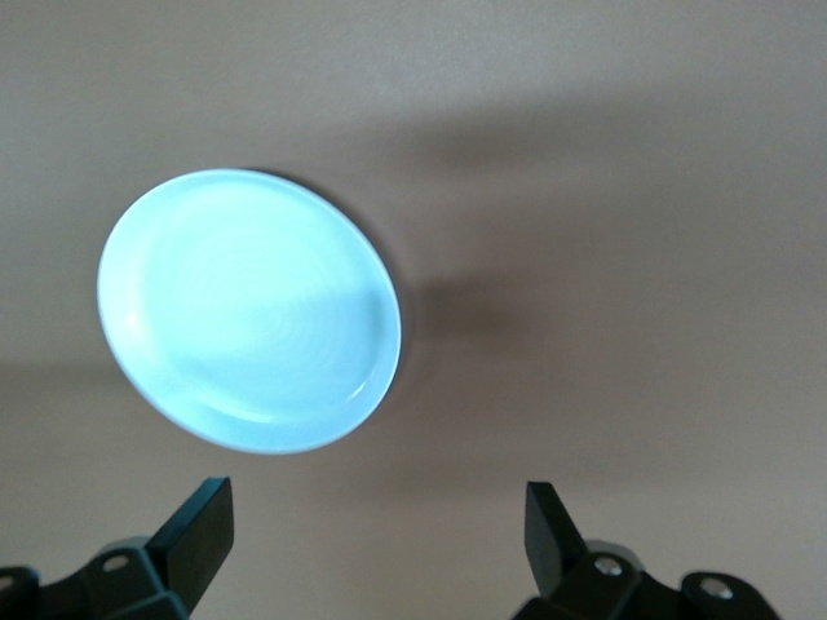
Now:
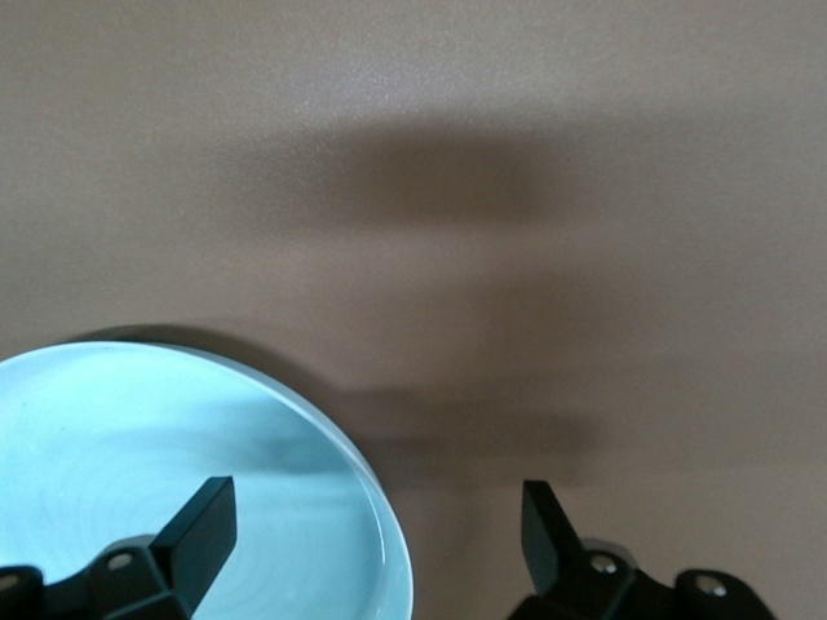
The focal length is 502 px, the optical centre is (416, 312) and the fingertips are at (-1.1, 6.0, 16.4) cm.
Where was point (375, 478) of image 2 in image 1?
[389, 281]
